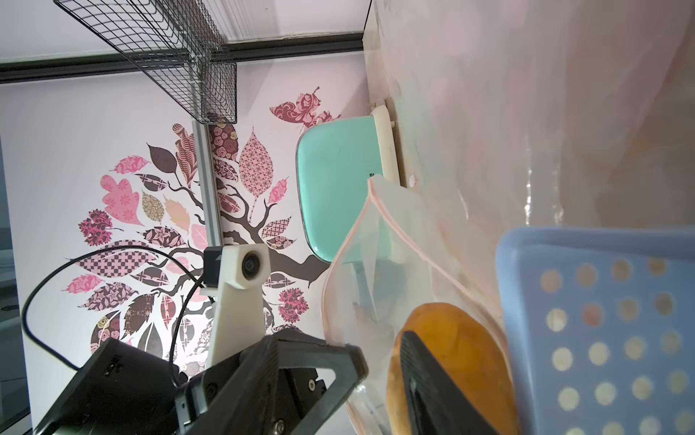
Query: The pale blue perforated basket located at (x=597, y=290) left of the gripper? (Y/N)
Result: N
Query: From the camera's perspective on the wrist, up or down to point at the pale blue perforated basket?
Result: up
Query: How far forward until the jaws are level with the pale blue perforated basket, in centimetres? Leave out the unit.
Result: 1.4
